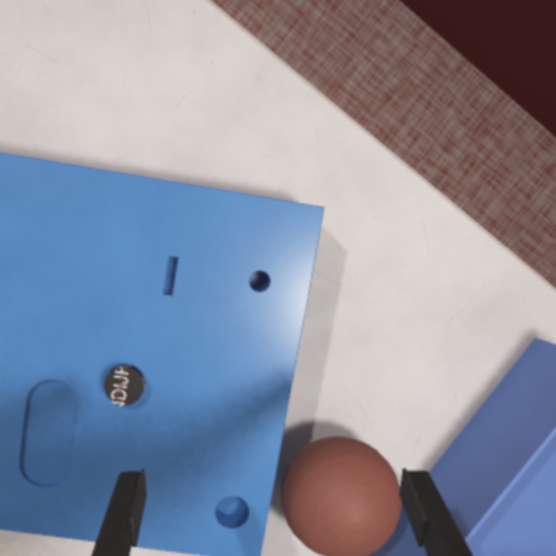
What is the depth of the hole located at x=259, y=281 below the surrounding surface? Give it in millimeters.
Around 17 millimetres
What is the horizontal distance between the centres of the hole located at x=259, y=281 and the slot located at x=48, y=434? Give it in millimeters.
Around 114 millimetres
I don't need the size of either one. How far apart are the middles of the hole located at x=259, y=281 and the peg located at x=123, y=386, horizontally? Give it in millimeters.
Around 73 millimetres
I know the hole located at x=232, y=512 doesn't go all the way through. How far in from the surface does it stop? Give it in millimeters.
Around 14 millimetres
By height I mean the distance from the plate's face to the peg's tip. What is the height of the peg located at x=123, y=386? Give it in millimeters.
Around 6 millimetres
